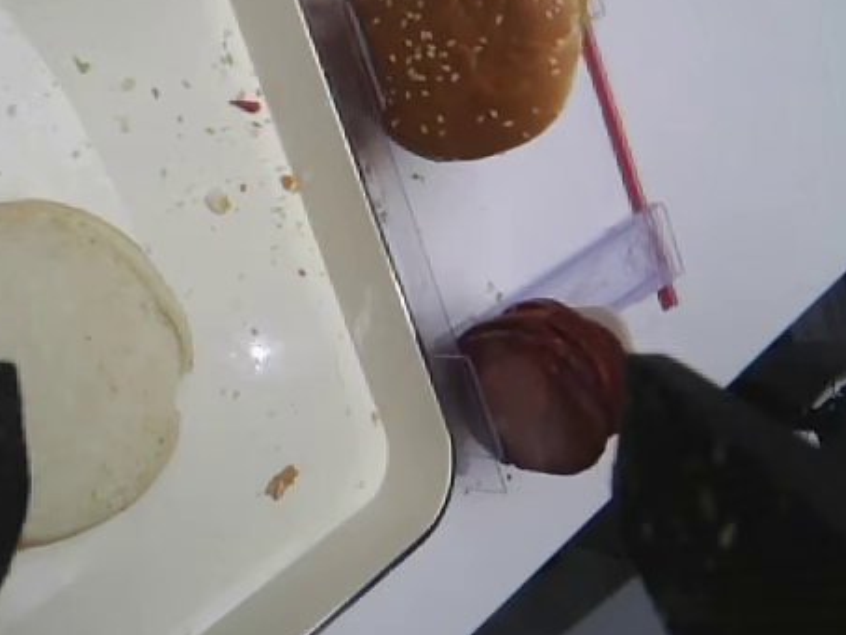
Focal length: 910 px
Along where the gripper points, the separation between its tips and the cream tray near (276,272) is eighteen centimetres.
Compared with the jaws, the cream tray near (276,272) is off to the left.
